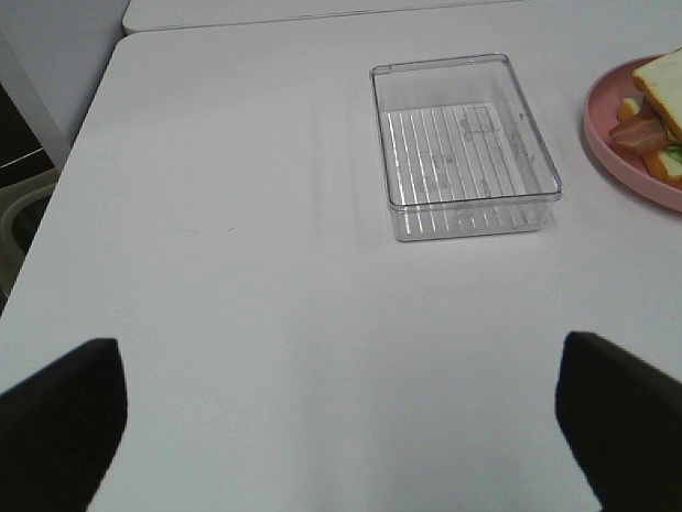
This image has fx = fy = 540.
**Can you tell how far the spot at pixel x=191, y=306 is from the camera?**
16.9 inches

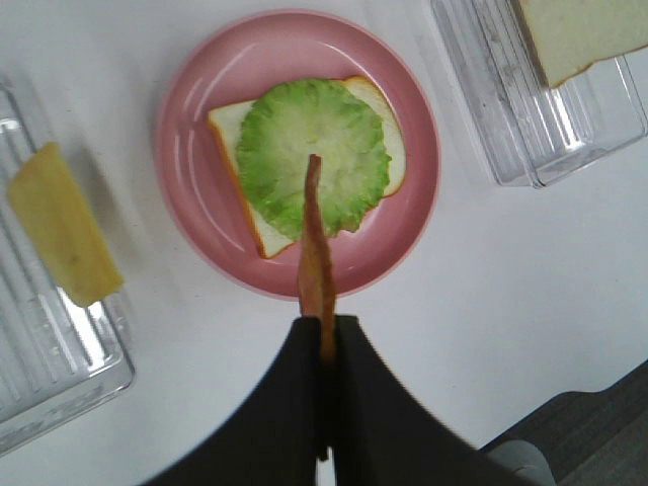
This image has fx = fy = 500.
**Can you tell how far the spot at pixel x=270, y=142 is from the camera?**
13.4 inches

